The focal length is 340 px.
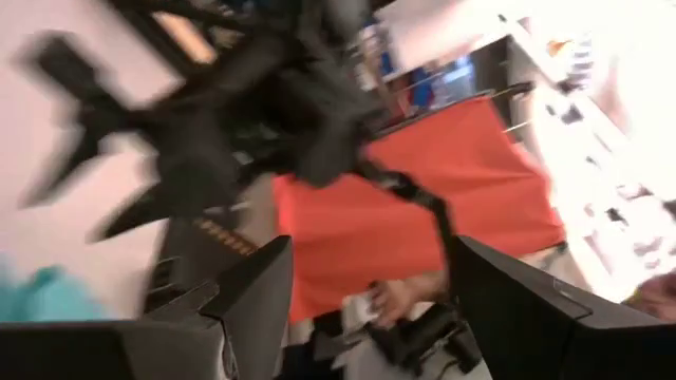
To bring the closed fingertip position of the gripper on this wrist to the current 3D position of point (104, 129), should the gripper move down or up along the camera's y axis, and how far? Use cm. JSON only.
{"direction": "up", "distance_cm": 5.9}

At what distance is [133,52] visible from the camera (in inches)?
23.16

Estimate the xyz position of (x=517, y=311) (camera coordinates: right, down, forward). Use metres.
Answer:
(0.037, 0.025, 0.072)

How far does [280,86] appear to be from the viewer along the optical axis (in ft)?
0.726

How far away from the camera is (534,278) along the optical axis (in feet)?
0.245

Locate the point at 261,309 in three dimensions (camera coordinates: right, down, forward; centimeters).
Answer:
(-1.7, 2.5, 7.5)

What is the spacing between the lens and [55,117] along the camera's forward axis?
411 millimetres

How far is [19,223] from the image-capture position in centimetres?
33.5

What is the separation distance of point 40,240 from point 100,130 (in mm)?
226

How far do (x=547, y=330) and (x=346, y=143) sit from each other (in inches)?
7.30

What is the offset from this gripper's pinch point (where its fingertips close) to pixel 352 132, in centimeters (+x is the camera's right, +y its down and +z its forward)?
(-0.2, -6.1, 12.3)

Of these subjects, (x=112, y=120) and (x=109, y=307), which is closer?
(x=112, y=120)

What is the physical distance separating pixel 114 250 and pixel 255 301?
0.438m

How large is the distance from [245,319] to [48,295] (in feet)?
1.198

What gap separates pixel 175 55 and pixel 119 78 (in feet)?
0.552

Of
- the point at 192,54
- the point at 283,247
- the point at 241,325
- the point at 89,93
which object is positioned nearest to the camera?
the point at 241,325

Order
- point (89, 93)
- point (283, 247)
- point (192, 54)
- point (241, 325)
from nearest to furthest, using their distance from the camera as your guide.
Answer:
point (241, 325), point (283, 247), point (89, 93), point (192, 54)

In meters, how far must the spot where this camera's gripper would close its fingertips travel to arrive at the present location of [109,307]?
0.403

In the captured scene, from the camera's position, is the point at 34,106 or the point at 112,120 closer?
the point at 112,120

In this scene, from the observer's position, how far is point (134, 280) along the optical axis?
0.428 m

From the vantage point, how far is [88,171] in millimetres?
425

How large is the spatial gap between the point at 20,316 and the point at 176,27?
625mm

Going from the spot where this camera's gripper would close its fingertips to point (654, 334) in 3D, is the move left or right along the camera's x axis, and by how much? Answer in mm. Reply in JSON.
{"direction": "right", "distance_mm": 30}

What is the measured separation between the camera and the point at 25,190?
1.150 ft

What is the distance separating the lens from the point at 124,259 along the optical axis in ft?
1.394

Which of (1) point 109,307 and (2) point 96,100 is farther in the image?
(1) point 109,307

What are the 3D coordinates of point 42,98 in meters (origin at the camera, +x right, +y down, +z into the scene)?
(-0.357, -0.114, 0.405)
